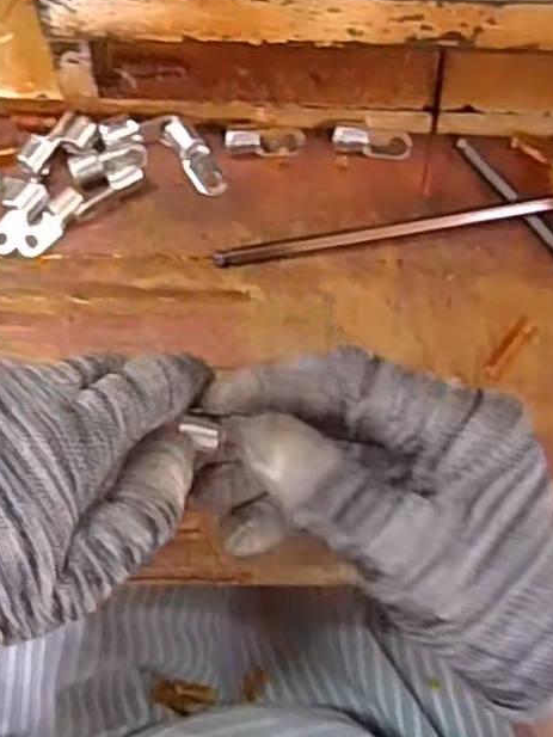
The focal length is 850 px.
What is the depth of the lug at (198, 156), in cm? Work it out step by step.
Edge pixels: (168, 117), (220, 195)
Real size ≈ 3.7 cm
Size in the image = √((220 − 168)² + (195 − 117)²) = 94 px
Distance from the camera = focal length × real size ÷ size in the image = 850 × 3.7 ÷ 94 = 33.5 cm
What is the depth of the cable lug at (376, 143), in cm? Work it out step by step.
Edge pixels: (331, 138), (412, 148)
Real size ≈ 3.3 cm
Size in the image = √((412 − 331)² + (148 − 138)²) = 82 px
Distance from the camera = focal length × real size ÷ size in the image = 850 × 3.3 ÷ 82 = 34.2 cm
